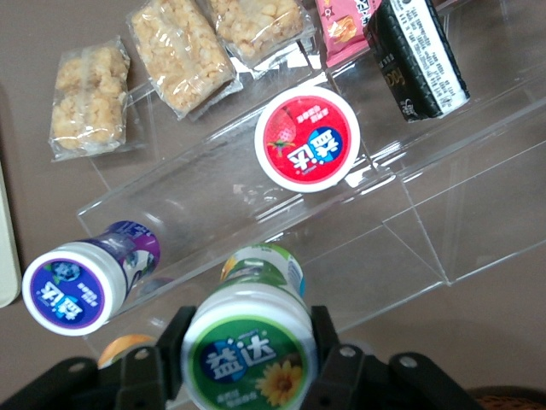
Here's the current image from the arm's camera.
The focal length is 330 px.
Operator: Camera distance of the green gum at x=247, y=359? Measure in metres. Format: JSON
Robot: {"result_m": 0.122}
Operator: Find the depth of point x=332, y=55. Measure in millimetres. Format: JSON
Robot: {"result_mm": 270}
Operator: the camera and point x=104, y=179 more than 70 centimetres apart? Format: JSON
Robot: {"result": false}
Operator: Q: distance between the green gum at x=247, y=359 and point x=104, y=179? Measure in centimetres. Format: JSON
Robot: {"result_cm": 30.3}
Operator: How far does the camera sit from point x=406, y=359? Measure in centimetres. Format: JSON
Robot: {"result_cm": 10.1}
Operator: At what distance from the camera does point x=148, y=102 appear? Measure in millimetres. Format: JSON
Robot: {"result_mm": 333}
